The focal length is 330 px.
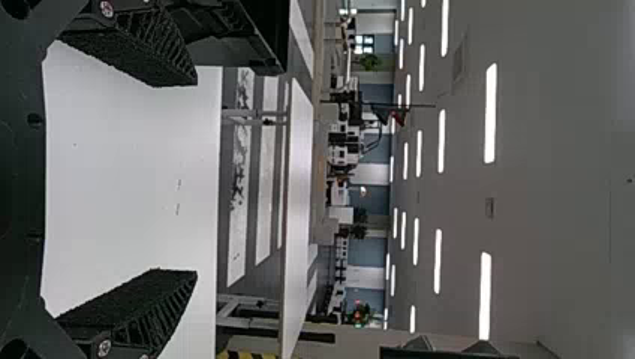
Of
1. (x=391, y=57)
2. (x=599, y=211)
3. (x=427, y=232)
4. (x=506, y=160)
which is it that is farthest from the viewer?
(x=391, y=57)

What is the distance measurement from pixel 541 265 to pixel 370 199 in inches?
356.09

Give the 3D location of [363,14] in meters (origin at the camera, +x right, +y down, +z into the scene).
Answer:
(1.583, -5.720, 11.253)

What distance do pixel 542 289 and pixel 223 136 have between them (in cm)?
306.5

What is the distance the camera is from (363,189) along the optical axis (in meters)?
12.000

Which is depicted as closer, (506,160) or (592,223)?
(592,223)

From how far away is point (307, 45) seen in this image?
19.744 feet

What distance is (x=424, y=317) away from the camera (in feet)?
24.127

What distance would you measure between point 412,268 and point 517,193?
19.358 ft

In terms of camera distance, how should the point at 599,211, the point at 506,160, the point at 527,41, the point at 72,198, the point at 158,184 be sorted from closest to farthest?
the point at 72,198 < the point at 158,184 < the point at 599,211 < the point at 527,41 < the point at 506,160

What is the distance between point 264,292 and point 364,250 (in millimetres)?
8815

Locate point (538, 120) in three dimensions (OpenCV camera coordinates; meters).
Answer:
(2.129, -0.557, 3.106)

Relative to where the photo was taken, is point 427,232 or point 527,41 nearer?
point 527,41

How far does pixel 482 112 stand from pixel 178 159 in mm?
4875

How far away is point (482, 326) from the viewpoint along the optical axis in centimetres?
407.4

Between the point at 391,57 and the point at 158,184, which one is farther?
the point at 391,57

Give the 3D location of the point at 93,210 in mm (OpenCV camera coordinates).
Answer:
(-226, 33, 325)

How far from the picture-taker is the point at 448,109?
20.501 ft

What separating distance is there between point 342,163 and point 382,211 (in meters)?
3.146

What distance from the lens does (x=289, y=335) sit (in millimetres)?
1397

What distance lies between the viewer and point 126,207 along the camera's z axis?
373 millimetres

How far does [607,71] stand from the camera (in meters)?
2.262

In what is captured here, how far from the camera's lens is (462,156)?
538.7 centimetres
